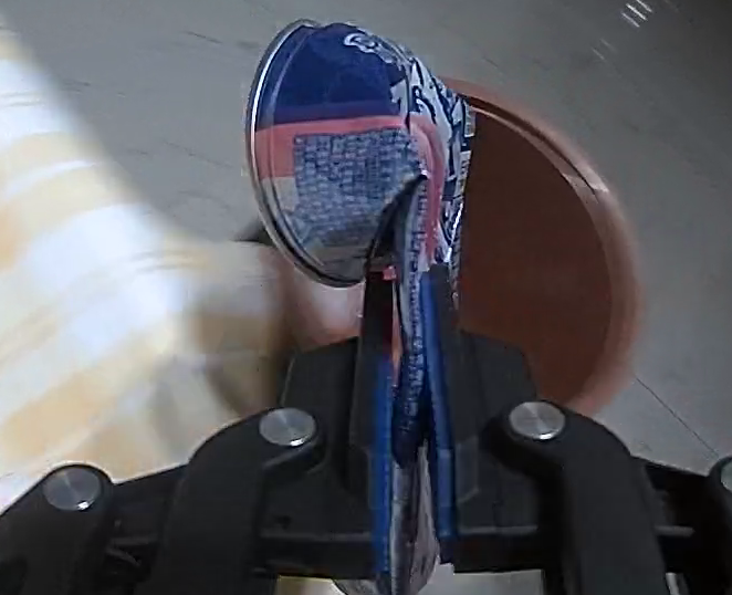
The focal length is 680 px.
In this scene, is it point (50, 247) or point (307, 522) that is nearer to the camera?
point (307, 522)

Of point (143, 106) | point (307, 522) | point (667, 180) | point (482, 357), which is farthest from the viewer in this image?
point (667, 180)

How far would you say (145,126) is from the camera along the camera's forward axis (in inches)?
45.29

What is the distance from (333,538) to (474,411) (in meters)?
0.026

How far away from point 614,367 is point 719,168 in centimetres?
160.0

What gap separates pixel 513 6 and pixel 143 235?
1664 mm

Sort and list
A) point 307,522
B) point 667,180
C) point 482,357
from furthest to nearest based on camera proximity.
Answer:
point 667,180, point 482,357, point 307,522

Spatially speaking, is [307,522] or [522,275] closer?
[307,522]

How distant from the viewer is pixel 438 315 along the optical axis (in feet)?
0.338

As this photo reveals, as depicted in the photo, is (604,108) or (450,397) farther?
(604,108)

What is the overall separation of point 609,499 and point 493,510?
13 millimetres

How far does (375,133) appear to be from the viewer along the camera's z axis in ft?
0.360

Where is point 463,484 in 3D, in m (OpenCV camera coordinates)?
(0.011, 0.023, 0.078)

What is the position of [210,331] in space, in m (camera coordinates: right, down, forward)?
(-0.064, 0.016, 0.278)

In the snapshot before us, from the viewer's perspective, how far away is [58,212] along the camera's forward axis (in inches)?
10.56

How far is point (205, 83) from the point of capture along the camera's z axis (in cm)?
123.0

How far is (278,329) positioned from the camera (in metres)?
0.387

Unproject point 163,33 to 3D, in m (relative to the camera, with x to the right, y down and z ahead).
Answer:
(-0.411, -0.505, 1.237)

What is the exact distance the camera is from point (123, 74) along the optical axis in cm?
116.8

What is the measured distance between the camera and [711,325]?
4.813 feet

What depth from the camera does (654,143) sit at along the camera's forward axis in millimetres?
1660

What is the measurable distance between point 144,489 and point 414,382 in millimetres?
40

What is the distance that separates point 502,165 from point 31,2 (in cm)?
109.8
